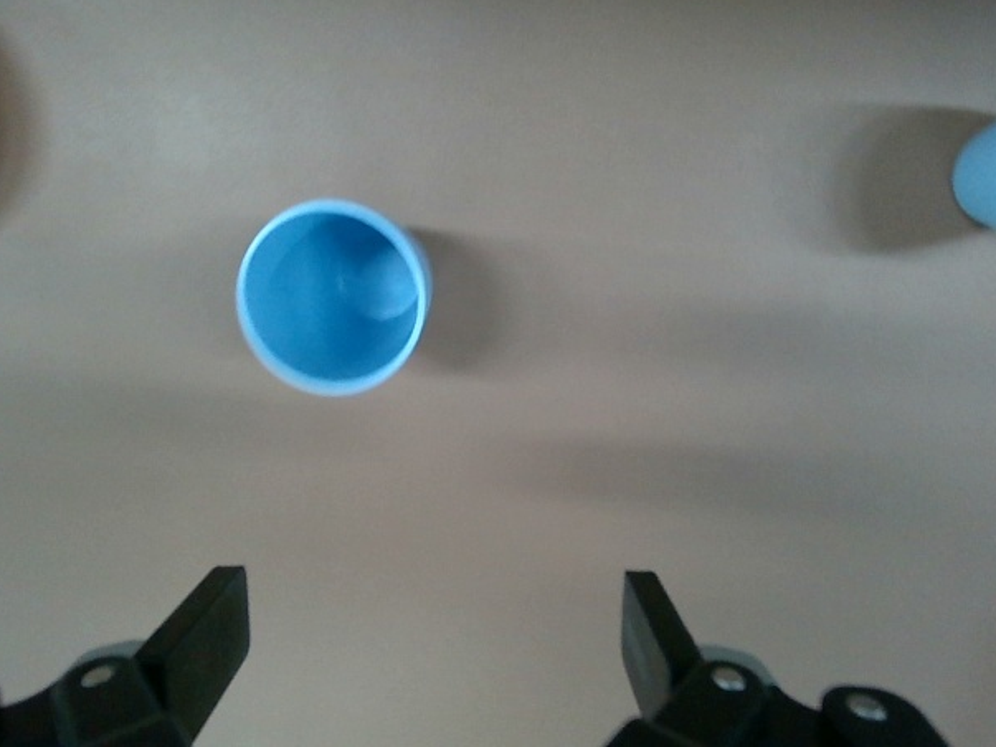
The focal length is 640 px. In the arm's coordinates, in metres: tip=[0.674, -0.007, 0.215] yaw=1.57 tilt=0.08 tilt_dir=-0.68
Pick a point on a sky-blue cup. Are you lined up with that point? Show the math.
Sky-blue cup: pixel (334, 283)
Going straight down, the gripper lands at: (479, 389)
Error right in the image ≈ -0.079 m
Error up in the image ≈ 0.064 m
Image right, in the arm's axes = (cos(yaw), sin(yaw)) = (cos(1.57), sin(1.57)) = (0.001, 1.000)
Image up, in the arm's axes = (-sin(yaw), cos(yaw)) = (-1.000, 0.001)
Move = error right * image right + error up * image up = -0.079 * (0.001, 1.000) + 0.064 * (-1.000, 0.001) = (-0.064, -0.079) m
Goal = tip + move = (0.674, -0.007) + (-0.064, -0.079) = (0.610, -0.086) m
Distance to move = sqrt((-0.064)^2 + (-0.079)^2) = 0.102 m
Lined up (within 0.02 m)? 0.102 >= 0.02, so no
